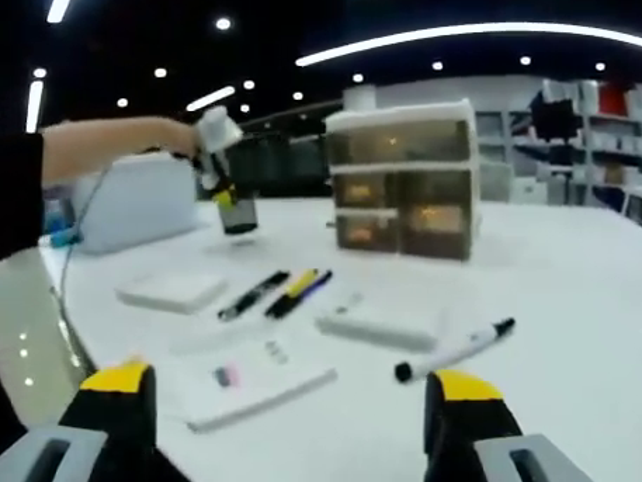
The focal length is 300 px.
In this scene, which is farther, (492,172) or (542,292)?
(492,172)

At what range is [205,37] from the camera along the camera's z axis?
300.7 centimetres

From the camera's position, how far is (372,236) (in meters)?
0.463

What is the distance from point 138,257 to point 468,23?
4289mm

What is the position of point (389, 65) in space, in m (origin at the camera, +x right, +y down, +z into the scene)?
(1.337, -3.219, 4.721)

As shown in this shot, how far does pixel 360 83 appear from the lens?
517.3cm

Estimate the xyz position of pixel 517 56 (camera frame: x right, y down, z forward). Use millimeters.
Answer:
(3395, -3011, 3465)

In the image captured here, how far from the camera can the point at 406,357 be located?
0.215m

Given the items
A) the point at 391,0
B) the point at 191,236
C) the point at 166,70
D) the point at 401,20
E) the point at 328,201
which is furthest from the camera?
the point at 166,70

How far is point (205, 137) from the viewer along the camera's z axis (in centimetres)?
47.6

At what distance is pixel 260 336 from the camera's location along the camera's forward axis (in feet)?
0.794

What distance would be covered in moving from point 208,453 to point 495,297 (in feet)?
1.014

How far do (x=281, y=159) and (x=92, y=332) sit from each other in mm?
5290

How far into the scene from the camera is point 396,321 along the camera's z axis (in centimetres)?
25.0

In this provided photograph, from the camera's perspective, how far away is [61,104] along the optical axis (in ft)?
10.596

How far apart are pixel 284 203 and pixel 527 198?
210.6cm

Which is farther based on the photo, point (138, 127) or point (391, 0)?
point (391, 0)
